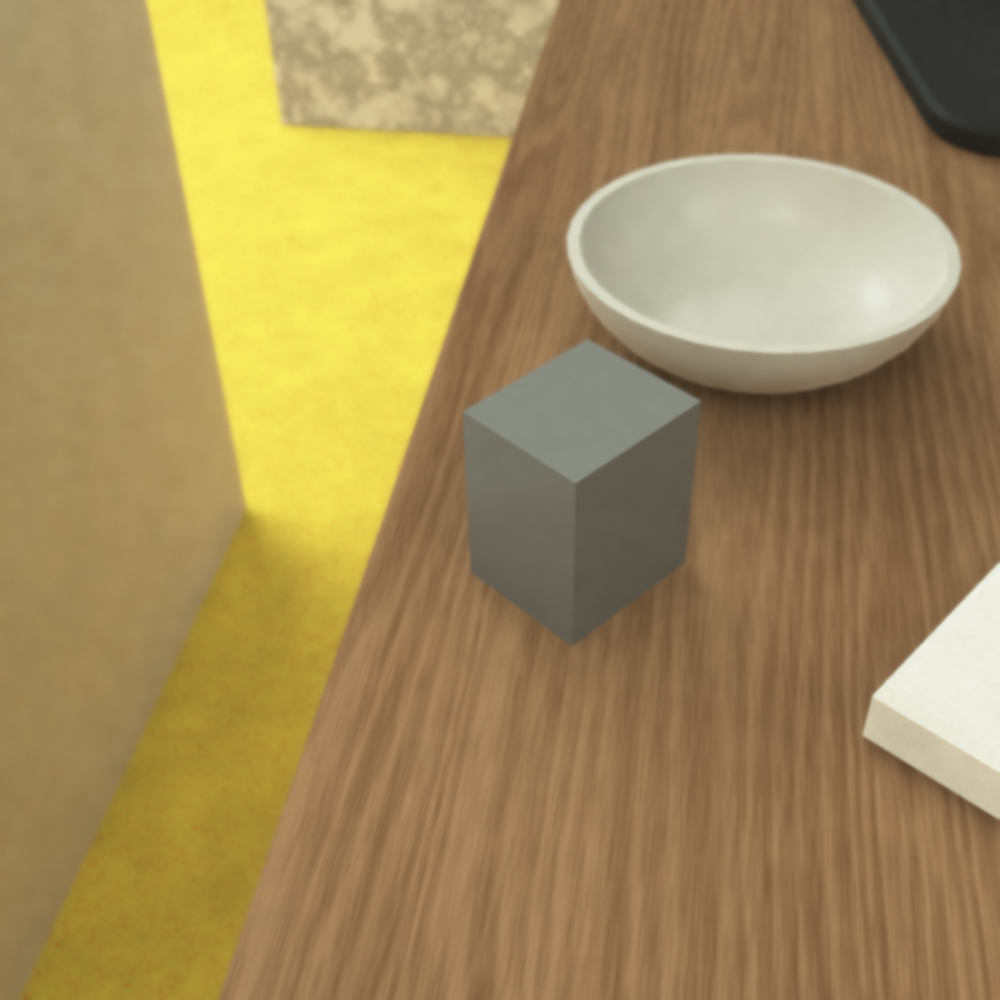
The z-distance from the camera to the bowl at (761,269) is 36.4 centimeters.
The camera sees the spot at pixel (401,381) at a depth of 141.3 centimeters.
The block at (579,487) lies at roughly 23.9 centimeters from the camera.
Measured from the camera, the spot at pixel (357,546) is 121.8 centimeters away.
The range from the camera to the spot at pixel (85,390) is 90.4 centimeters.
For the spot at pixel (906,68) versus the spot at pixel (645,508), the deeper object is the spot at pixel (906,68).
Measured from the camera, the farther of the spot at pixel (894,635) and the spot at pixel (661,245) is the spot at pixel (661,245).
